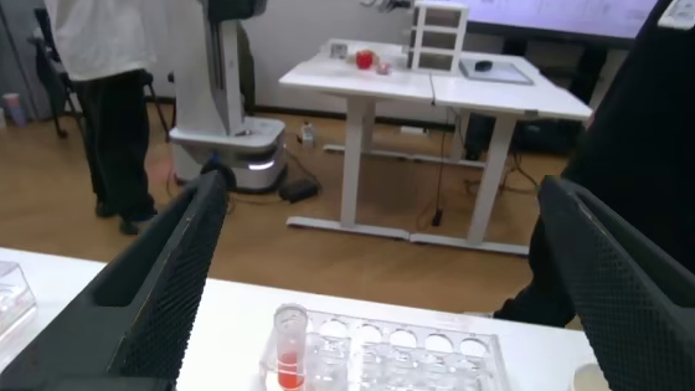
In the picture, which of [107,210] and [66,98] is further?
[66,98]

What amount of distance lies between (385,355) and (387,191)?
6.400 ft

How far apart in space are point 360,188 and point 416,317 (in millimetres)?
1849

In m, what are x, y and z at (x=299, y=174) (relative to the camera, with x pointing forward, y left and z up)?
(2.459, 0.288, 0.127)

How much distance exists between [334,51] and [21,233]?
5.484ft

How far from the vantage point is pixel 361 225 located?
195.2cm

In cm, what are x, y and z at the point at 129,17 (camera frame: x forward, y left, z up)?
(138.3, 74.0, 60.4)

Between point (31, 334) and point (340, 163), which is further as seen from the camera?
point (340, 163)

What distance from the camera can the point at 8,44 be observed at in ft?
8.880

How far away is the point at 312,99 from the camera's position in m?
3.407

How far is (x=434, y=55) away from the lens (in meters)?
1.825

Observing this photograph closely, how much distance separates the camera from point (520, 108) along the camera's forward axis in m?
1.462

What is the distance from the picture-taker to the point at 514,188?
2.481 m

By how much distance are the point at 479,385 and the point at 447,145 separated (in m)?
2.750

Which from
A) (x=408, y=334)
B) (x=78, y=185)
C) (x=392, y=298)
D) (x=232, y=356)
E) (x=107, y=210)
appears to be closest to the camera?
(x=408, y=334)

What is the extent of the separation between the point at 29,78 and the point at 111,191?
191.2 cm

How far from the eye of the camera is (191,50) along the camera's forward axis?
76.28 inches

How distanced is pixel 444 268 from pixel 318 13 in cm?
222.2

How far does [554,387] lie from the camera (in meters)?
0.451

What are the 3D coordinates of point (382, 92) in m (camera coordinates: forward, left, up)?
(1.524, -0.134, 0.387)

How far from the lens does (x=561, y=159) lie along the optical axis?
2.912 meters

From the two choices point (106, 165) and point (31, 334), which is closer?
point (31, 334)

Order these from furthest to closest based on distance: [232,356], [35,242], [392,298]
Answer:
[35,242]
[392,298]
[232,356]
